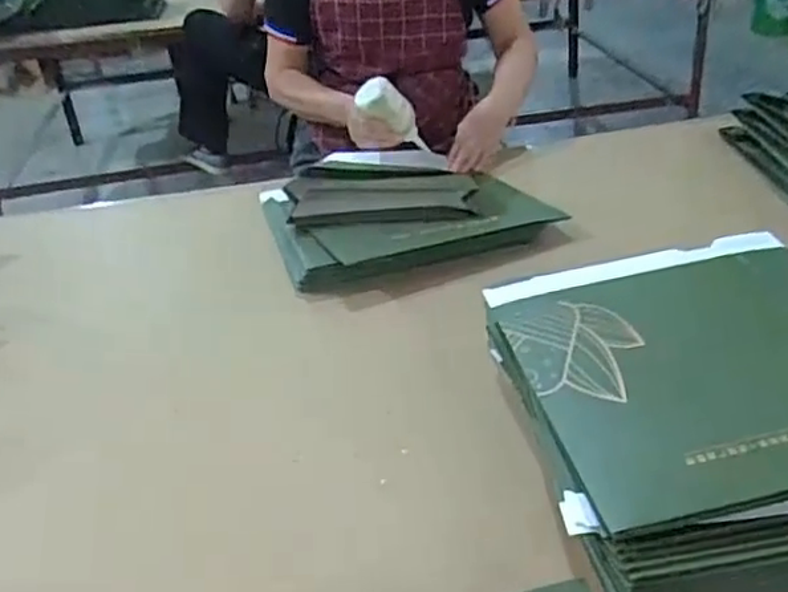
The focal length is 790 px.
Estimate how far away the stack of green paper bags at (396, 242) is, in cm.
111.2
